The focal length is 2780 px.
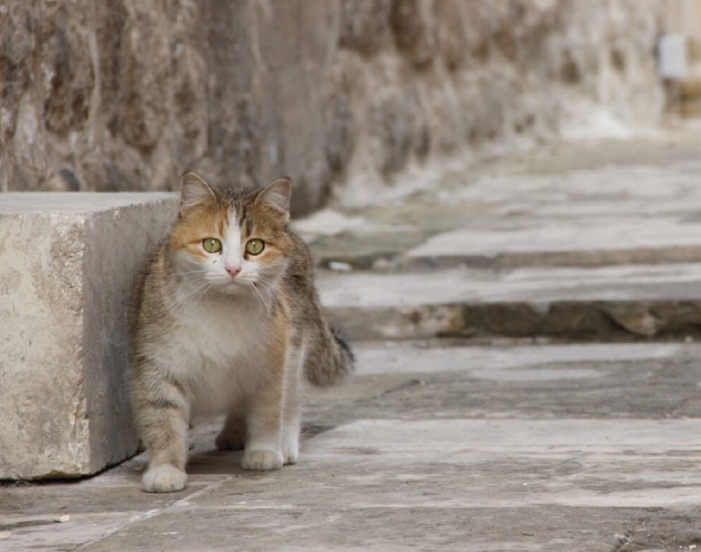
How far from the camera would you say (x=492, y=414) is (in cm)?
670

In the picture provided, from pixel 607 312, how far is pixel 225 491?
3.53 m

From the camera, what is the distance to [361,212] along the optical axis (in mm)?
13226

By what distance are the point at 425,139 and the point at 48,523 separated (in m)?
11.5

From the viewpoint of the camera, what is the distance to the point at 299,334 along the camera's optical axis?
20.2 ft

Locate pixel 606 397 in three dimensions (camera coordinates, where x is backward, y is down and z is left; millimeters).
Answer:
(-6991, 305, -645)

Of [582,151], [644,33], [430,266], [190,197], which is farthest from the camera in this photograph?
[644,33]

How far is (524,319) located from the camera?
8.77 metres

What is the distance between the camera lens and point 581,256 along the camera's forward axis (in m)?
10.2

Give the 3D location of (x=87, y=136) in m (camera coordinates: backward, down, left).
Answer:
(-8.59, -0.43, 0.81)

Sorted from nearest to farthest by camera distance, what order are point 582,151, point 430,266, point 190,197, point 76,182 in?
point 190,197
point 76,182
point 430,266
point 582,151

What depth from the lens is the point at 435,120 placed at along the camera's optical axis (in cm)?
1665

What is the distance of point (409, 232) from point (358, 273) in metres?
1.67

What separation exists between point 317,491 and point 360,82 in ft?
30.6

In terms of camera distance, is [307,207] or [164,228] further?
[307,207]

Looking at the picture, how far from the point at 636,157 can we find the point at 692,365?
33.4 feet

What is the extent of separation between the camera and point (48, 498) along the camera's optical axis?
524 cm

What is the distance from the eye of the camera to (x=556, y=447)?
587 centimetres

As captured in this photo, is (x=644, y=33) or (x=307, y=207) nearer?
(x=307, y=207)

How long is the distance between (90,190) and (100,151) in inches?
13.4

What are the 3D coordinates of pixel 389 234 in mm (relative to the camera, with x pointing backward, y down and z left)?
(-11773, -175, -166)

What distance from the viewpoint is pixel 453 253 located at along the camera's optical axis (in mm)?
10421

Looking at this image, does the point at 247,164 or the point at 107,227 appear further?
the point at 247,164
